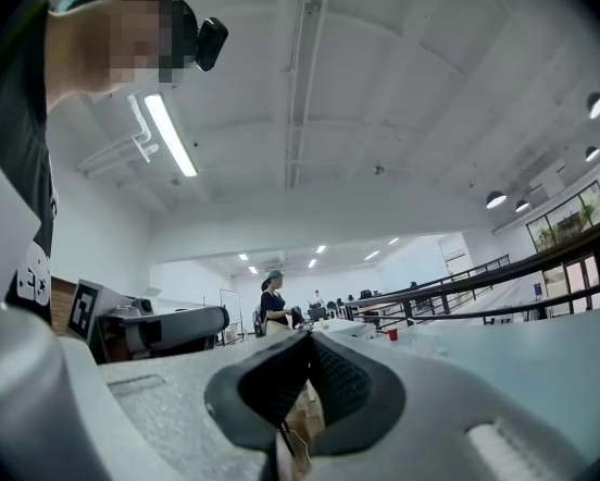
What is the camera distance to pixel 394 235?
3.585 meters

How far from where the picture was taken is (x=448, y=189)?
444.0 cm

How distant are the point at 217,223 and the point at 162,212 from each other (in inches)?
59.71

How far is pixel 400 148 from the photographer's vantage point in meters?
3.196

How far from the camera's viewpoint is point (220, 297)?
390.4 centimetres

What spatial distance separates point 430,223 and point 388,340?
14.246ft

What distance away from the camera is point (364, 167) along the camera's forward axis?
366.2 centimetres

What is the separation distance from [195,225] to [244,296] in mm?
4001

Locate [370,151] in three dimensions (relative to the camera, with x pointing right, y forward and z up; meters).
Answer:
(1.526, 3.259, 1.975)

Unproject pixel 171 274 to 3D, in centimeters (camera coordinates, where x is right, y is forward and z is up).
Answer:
(-329.8, 355.9, -82.7)

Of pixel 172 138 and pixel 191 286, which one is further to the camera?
pixel 191 286

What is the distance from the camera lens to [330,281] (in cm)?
667.2

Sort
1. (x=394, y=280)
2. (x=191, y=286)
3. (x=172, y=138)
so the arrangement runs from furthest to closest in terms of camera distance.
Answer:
1. (x=394, y=280)
2. (x=191, y=286)
3. (x=172, y=138)

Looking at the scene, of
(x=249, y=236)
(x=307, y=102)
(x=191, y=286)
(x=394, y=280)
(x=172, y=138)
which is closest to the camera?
(x=172, y=138)

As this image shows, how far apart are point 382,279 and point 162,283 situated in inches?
306.68

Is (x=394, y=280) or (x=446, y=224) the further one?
(x=394, y=280)

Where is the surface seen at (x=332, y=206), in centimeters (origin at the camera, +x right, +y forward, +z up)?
(71.4, 362.0, 77.1)

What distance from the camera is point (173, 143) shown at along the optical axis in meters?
1.625

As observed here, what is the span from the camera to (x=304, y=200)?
141.50 inches

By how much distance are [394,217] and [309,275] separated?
4.136 meters

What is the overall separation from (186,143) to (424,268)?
817.6 centimetres

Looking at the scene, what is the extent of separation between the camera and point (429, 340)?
2.325 ft

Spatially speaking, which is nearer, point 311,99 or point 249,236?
point 311,99
